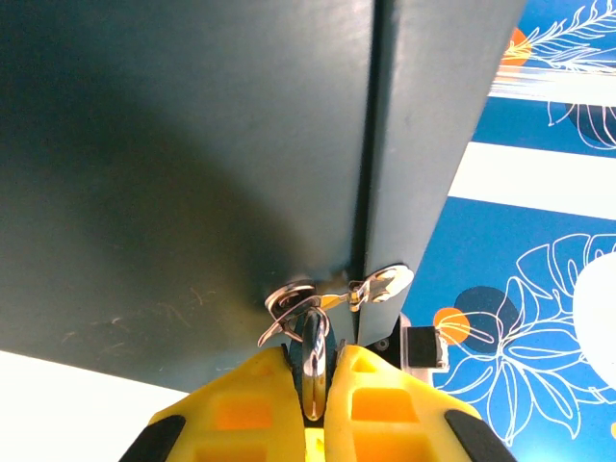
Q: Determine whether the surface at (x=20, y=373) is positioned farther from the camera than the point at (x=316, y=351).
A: yes
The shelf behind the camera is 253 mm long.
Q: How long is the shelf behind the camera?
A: 253 mm
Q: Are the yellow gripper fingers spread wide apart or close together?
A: close together
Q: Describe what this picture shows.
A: Yellow gripper fingers are around a shiny metal piece by a small latch on a dark grey surface, with a blue and white floral pattern to the right.
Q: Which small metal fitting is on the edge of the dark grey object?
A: latch
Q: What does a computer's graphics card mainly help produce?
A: images on the screen
